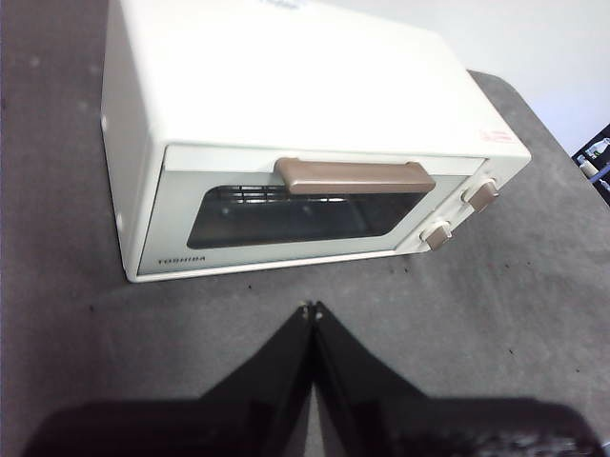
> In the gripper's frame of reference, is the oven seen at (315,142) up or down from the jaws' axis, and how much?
0.9in up
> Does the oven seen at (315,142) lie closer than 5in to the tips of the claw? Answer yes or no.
No
